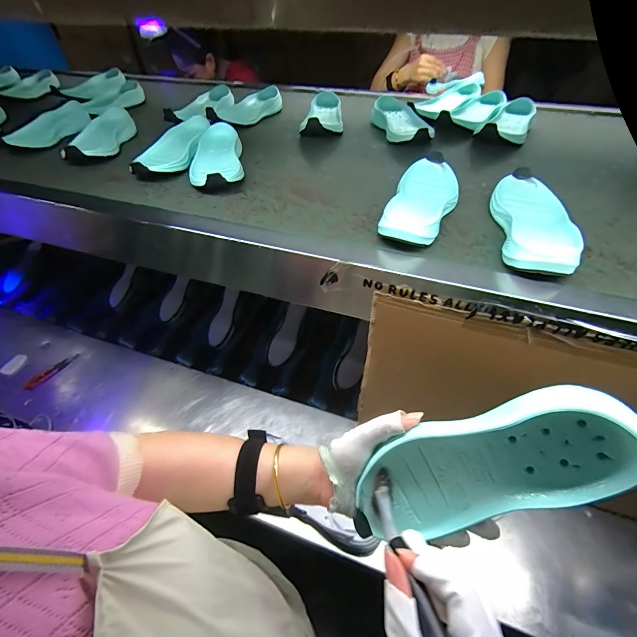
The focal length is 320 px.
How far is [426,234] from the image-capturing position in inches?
15.45

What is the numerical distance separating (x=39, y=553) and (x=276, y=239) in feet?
1.167

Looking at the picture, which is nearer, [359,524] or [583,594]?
[359,524]

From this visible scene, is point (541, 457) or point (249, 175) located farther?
point (249, 175)

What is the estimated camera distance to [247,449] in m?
0.331

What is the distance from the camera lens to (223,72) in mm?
1415

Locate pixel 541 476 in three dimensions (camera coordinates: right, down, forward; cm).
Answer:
(16.6, 11.8, 23.9)

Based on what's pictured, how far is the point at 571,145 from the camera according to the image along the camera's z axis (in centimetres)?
62.7

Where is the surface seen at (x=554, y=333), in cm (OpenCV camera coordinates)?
(25.8, 1.6, 35.0)

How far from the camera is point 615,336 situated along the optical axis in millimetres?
332

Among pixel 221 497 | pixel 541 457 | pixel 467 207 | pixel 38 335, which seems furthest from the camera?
pixel 38 335

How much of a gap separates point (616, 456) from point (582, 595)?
18.75 inches

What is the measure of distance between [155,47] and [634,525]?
293.6 cm

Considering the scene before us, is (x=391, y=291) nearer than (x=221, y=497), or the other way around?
(x=221, y=497)

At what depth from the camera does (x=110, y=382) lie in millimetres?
762

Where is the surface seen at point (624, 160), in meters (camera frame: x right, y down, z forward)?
(0.553, -0.285, 0.579)

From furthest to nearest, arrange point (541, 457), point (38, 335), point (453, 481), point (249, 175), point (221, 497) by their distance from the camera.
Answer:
point (38, 335)
point (249, 175)
point (221, 497)
point (453, 481)
point (541, 457)

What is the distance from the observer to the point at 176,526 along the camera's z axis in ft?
0.722

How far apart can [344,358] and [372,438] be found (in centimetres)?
51.7

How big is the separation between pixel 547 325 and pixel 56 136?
95.5cm

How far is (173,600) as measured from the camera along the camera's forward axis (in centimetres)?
18.6

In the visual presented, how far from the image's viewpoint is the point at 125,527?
20.2cm

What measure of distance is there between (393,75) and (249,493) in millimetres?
1314
